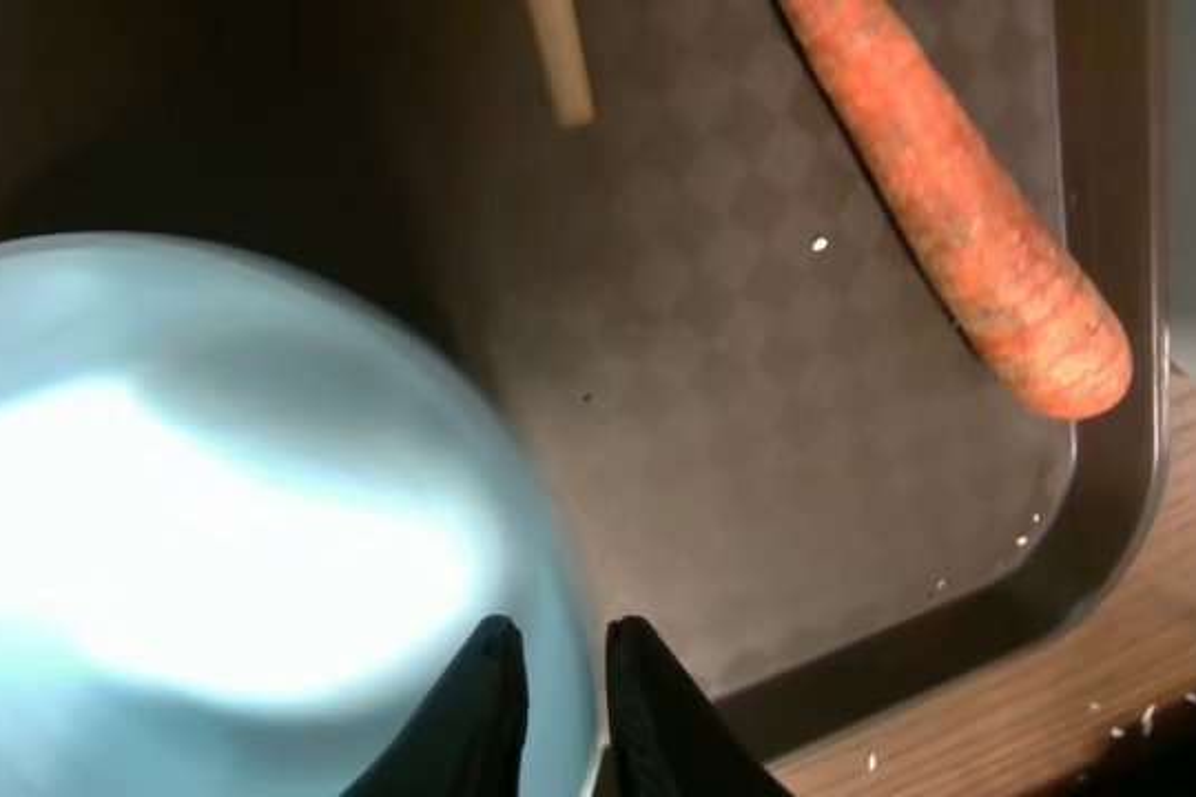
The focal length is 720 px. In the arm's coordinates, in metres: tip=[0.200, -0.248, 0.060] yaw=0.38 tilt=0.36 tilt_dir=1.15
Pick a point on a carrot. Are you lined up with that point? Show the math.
Carrot: pixel (1022, 297)
Where the gripper would land: (473, 491)
Offset right in the image ≈ 0.115 m
Offset up in the image ≈ 0.043 m
Image right, in the arm's axes = (cos(yaw), sin(yaw)) = (cos(0.38), sin(0.38)) = (0.929, 0.371)
Image up, in the arm's axes = (-sin(yaw), cos(yaw)) = (-0.371, 0.929)
Move = offset right × image right + offset up × image up = 0.115 × (0.929, 0.371) + 0.043 × (-0.371, 0.929) = (0.091, 0.083) m
New position = tip + move = (0.200, -0.248) + (0.091, 0.083) = (0.291, -0.165) m
Distance to move = √(0.091² + 0.083²) = 0.123 m
Lined up (within 0.02 m)? 0.123 ≥ 0.02, so no
